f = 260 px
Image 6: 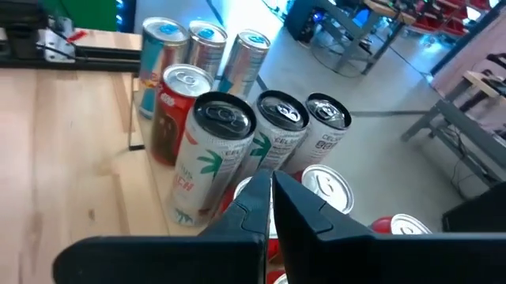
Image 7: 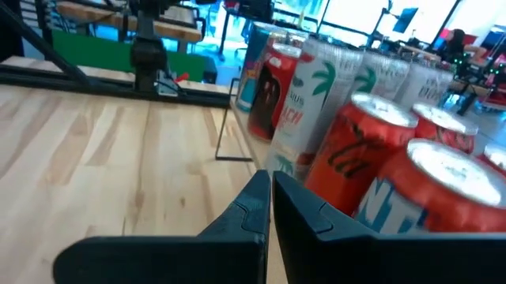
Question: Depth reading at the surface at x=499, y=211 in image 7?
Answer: 0.4 ft

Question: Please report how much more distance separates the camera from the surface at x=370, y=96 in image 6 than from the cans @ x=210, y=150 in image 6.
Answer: 9.7 ft

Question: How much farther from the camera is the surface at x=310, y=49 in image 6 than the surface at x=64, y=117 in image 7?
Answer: 9.8 ft

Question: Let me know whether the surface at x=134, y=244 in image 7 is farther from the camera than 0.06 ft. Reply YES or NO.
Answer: YES

